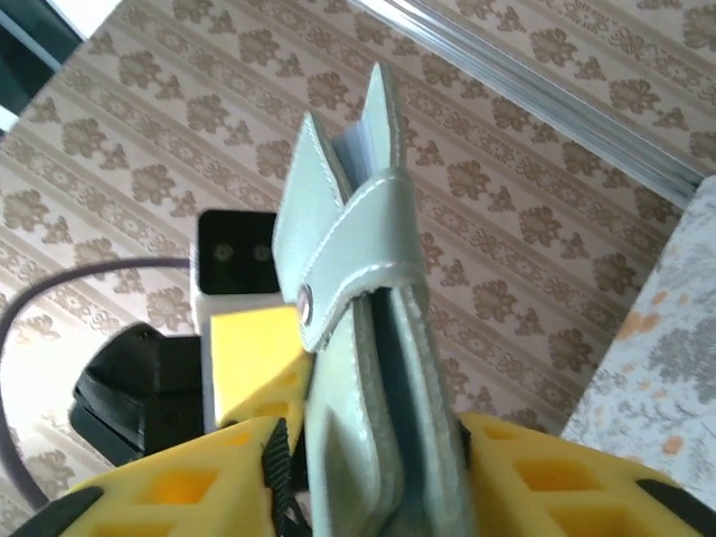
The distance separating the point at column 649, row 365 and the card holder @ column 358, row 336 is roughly 21.5 in.
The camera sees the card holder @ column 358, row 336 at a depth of 3.3 in.
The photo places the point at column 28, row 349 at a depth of 25.2 in.
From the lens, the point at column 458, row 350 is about 26.0 in away.
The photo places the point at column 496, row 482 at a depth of 2.5 in.
